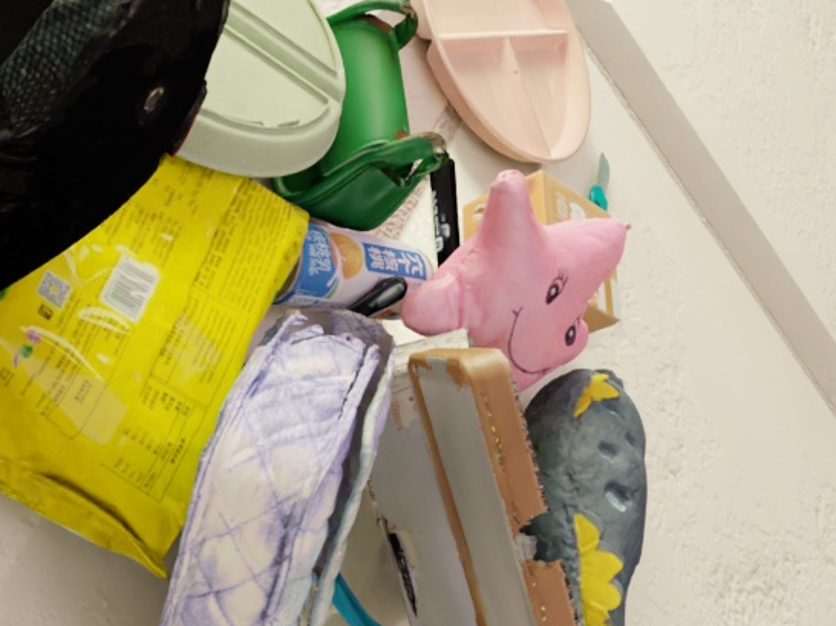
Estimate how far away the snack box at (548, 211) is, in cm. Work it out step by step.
Edges: (466, 202), (619, 320)
True size ≈ 14.5 cm
Size in pixels = √((619 - 466)² + (320 - 202)²) = 193 px
Focal length ≈ 1400 px
Distance from the camera = focal length · true size / size in pixels = 1400 · 14.5 / 193 = 105.2 cm
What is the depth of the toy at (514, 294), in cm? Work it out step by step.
Edges: (616, 219), (516, 391)
True size ≈ 13.2 cm
Size in pixels = √((616 - 516)² + (391 - 219)²) = 199 px
Distance from the camera = focal length · true size / size in pixels = 1400 · 13.2 / 199 = 92.9 cm
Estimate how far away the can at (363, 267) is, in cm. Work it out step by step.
Edges: (300, 246), (428, 278)
True size ≈ 8.4 cm
Size in pixels = √((428 - 300)² + (278 - 246)²) = 132 px
Distance from the camera = focal length · true size / size in pixels = 1400 · 8.4 / 132 = 89.1 cm
